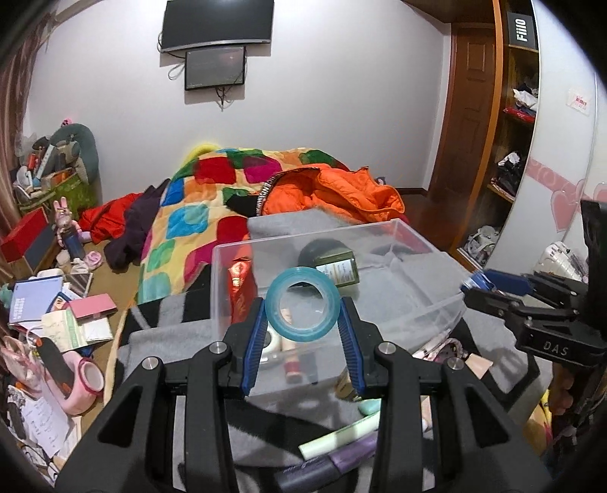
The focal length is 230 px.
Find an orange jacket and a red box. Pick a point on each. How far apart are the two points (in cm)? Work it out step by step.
Orange jacket: at (341, 189), depth ~ 53.1 cm
Red box: at (241, 282), depth ~ 24.0 cm
Offset in the image plane ~ 23.0 cm
Depth offset = 53.1 - 24.0 = 29.1 cm
Straight-line distance = sqrt(offset in the image plane**2 + depth offset**2) = sqrt(23.0**2 + 29.1**2) = 37.1 cm
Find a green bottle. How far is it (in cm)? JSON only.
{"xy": [337, 268], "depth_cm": 27.6}
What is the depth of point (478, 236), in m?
1.273
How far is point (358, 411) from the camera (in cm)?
16.7
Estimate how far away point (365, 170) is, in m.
0.747
